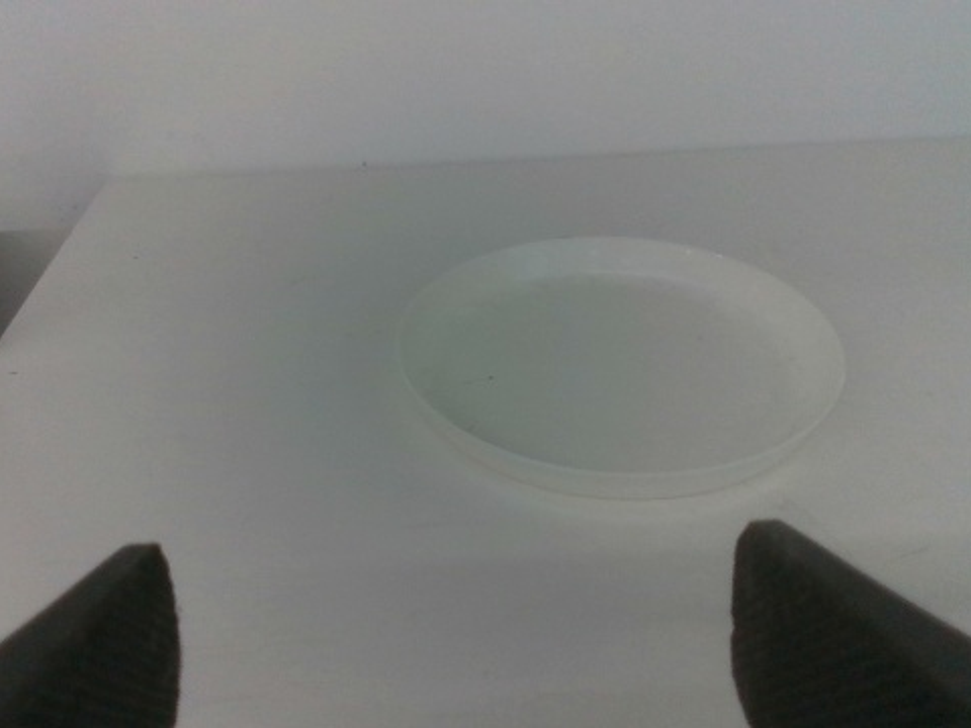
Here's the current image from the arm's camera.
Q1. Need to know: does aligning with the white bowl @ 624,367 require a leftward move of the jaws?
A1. nope

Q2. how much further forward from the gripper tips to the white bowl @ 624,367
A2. about 10.9 inches

